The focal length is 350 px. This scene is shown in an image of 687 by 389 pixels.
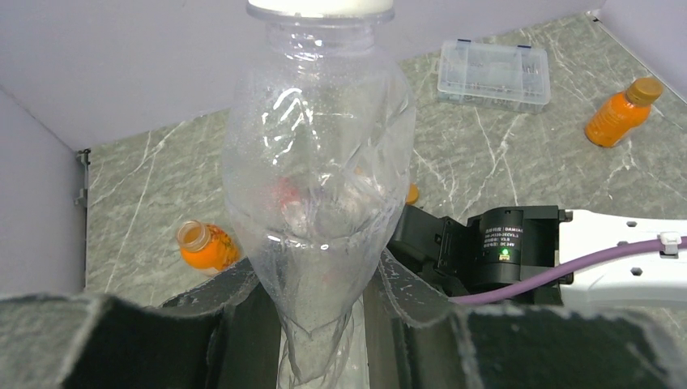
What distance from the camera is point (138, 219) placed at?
59.1 cm

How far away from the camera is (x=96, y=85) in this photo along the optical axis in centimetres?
57.9

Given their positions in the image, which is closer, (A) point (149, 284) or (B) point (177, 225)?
(A) point (149, 284)

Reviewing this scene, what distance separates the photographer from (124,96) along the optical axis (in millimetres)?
612

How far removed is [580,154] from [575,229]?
455 mm

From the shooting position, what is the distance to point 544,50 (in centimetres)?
68.1

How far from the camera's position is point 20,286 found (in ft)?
1.500

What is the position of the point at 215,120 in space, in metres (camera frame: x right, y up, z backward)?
(-0.250, 0.151, -0.689)

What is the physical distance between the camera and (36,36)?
49.4 centimetres

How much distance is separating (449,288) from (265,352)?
243mm

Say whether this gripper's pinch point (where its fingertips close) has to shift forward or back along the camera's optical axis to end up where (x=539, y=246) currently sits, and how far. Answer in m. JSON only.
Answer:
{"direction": "forward", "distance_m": 0.107}

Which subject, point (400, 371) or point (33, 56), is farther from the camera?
point (33, 56)

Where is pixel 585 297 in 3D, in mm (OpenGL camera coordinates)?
(166, -69, -237)

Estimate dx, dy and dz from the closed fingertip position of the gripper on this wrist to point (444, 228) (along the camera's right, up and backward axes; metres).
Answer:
(0.093, -0.010, -0.149)

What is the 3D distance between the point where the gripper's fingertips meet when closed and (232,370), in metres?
0.084

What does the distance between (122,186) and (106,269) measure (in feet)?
0.506

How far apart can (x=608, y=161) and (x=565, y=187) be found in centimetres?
10.2

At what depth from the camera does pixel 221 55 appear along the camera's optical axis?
1.999ft

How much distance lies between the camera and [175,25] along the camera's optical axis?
1.778 ft

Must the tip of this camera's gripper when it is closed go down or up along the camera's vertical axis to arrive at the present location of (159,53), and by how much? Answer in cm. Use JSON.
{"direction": "up", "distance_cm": 25.4}

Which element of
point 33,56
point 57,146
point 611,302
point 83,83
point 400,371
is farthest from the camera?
point 57,146

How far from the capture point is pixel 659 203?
1.840ft

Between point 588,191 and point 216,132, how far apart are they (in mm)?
670

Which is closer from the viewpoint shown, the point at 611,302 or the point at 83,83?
the point at 611,302

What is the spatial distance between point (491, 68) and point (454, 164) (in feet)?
0.717

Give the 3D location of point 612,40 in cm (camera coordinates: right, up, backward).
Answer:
(58.5, 33.9, -74.8)

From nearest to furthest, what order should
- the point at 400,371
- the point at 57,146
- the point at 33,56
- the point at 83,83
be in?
the point at 400,371 → the point at 33,56 → the point at 83,83 → the point at 57,146
